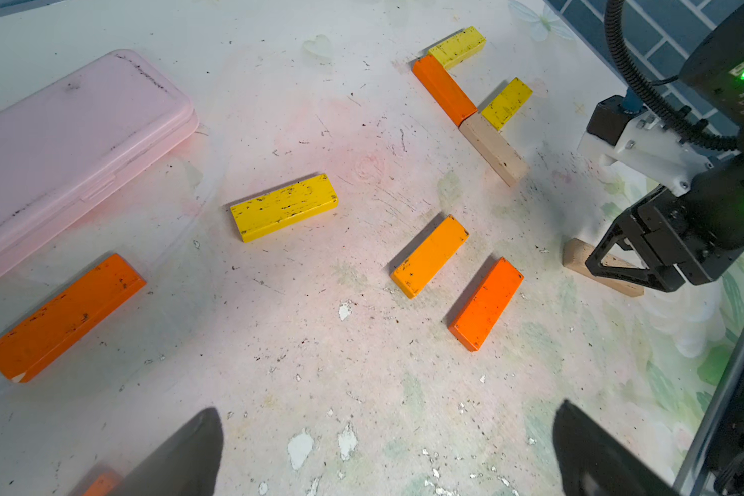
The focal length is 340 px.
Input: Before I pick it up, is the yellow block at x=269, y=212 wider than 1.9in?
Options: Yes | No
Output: No
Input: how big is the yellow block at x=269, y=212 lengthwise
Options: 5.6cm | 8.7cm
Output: 8.7cm
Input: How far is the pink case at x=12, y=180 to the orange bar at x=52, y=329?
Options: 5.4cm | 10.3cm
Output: 10.3cm
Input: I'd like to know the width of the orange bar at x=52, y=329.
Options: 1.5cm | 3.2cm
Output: 3.2cm
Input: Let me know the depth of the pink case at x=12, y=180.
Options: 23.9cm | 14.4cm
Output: 23.9cm
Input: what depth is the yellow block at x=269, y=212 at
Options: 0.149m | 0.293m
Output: 0.293m
